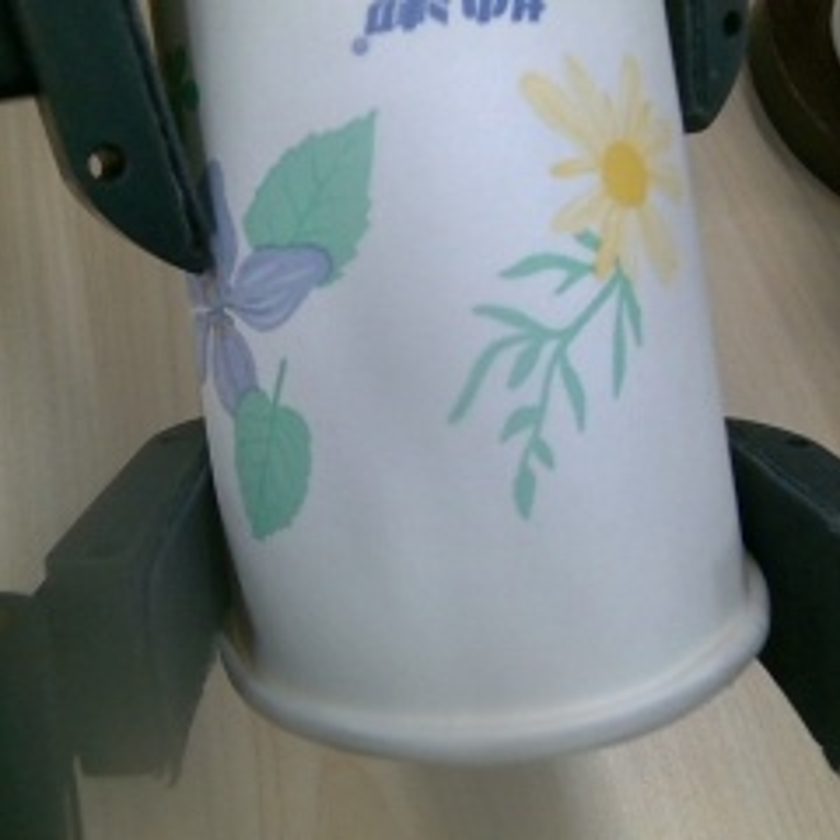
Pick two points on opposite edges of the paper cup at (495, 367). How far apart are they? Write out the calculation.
Actual span ≈ 4.3 cm
Opposite edges: (205, 393), (711, 349)
Span in the image = √((711 − 205)² + (393 − 349)²) = 508 px
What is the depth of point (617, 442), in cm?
5.7
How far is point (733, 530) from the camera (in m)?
0.067
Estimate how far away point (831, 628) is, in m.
0.064
